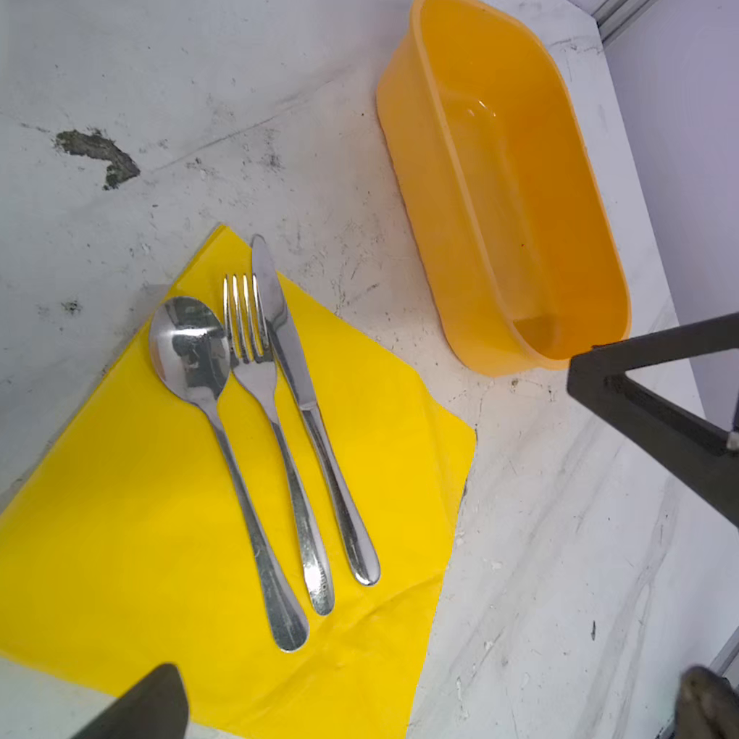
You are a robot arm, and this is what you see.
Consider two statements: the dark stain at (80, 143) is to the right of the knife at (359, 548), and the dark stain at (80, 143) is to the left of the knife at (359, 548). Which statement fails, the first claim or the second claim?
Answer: The first claim
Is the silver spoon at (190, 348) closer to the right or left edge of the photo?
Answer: Left
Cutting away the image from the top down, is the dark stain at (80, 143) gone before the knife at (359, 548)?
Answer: Yes
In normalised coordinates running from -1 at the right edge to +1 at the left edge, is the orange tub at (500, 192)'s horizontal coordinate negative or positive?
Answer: Negative
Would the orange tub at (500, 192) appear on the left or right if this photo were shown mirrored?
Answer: Left
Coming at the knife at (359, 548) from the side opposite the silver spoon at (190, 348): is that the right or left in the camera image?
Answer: Right
